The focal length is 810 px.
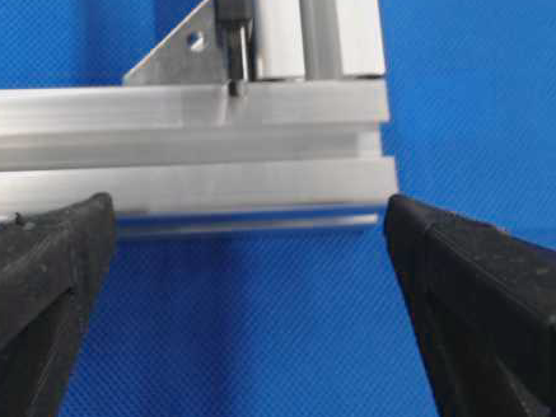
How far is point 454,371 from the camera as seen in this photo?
0.13 metres

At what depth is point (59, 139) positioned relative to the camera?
0.18m

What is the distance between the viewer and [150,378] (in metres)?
0.19

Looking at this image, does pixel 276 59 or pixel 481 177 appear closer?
pixel 276 59

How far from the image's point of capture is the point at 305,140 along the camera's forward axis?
0.19m

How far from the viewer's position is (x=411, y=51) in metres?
0.22

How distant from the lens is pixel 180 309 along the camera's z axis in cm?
19.5

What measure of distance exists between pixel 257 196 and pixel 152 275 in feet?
0.11

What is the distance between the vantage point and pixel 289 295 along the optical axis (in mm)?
200

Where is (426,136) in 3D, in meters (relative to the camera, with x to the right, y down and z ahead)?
(0.039, -0.019, 0.216)

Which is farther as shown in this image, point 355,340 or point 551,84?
point 551,84

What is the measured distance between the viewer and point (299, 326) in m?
0.20

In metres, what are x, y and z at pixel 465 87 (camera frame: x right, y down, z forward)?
(0.050, -0.033, 0.221)

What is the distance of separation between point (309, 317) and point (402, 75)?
0.230 feet

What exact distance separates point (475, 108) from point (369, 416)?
86mm

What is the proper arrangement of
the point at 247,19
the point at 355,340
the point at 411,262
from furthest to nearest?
the point at 355,340
the point at 247,19
the point at 411,262

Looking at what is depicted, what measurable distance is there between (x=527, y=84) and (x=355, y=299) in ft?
0.26

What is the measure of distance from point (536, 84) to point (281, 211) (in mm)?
85

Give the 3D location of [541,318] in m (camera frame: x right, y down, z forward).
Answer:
(0.029, 0.012, 0.091)

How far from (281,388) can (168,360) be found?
28 millimetres

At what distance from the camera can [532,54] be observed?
226mm

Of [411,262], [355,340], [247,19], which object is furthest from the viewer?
[355,340]

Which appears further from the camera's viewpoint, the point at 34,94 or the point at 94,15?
the point at 94,15
